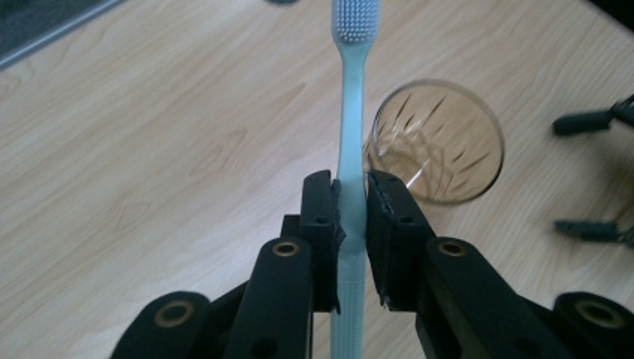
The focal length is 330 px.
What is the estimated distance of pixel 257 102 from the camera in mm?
298

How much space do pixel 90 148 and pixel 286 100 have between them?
17.4 centimetres

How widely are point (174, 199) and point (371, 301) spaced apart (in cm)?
17.9

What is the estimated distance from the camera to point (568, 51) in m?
0.337

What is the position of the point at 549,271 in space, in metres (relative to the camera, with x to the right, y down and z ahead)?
(0.193, 0.076, 0.267)

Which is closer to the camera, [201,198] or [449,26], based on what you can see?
[201,198]

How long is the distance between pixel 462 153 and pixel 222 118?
0.662 feet

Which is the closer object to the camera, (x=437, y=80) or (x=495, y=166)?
(x=495, y=166)

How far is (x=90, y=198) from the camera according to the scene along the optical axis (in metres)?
0.263

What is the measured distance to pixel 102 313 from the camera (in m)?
0.238

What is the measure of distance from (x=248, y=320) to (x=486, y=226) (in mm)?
272

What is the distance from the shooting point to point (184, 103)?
0.294m

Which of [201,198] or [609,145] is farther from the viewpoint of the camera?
[609,145]

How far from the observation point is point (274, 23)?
1.073ft

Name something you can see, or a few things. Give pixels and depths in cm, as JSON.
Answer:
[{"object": "toothbrush", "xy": [349, 96], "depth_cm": 10.3}]

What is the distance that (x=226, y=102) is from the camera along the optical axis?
0.296 meters

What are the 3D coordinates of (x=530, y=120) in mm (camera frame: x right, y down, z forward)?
(204, -57, 309)

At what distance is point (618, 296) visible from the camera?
26.5 cm
